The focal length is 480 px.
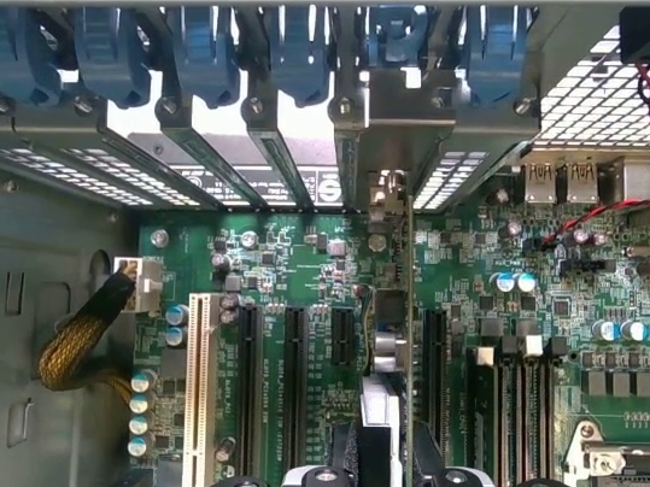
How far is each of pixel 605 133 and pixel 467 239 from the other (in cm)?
7.2

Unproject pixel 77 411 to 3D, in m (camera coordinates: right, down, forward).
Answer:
(-0.098, 0.067, 0.188)

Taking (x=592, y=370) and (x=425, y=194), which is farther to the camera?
(x=592, y=370)

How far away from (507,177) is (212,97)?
0.469 feet

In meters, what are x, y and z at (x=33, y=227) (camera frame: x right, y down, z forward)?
(-0.099, -0.005, 0.165)

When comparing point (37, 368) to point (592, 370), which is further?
point (592, 370)

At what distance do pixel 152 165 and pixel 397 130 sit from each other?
3.14 inches

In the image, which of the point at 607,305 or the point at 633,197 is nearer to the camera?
the point at 633,197

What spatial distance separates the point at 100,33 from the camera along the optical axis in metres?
0.10

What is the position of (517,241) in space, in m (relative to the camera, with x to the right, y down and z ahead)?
(0.088, -0.001, 0.213)

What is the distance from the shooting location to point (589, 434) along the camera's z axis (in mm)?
201

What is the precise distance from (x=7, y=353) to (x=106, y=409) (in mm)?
67

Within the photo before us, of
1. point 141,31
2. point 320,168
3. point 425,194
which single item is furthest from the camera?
point 425,194

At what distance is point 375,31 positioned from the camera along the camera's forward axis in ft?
0.34

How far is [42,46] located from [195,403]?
0.15m

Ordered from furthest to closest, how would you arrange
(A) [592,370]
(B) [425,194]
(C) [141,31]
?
(A) [592,370]
(B) [425,194]
(C) [141,31]

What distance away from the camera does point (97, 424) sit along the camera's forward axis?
20.0 centimetres

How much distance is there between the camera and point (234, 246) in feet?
0.73

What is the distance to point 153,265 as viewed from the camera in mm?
212

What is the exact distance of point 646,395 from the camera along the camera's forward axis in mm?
196

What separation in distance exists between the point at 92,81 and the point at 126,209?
0.405 ft

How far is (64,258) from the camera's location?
18.2 centimetres

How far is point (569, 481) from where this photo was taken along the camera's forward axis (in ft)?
0.65
